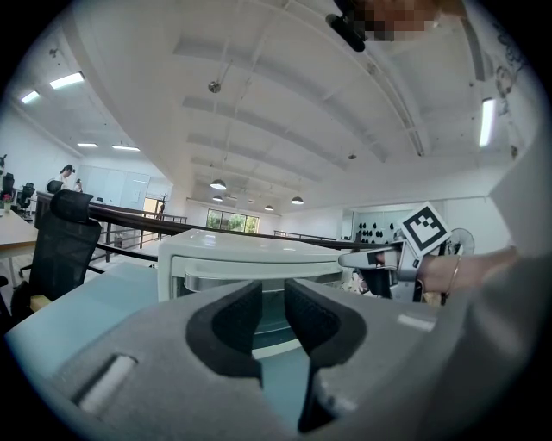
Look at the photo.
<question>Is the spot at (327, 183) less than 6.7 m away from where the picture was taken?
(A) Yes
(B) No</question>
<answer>A</answer>
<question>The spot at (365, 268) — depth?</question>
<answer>0.2 m</answer>
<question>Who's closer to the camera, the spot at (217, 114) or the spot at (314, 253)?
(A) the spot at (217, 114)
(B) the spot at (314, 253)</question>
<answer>B</answer>
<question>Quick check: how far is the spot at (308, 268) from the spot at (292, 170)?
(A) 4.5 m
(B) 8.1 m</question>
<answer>A</answer>
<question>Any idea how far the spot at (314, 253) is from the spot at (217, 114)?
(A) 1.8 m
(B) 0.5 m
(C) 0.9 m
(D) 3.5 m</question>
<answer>D</answer>
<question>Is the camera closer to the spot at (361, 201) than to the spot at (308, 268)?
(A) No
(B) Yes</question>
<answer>A</answer>
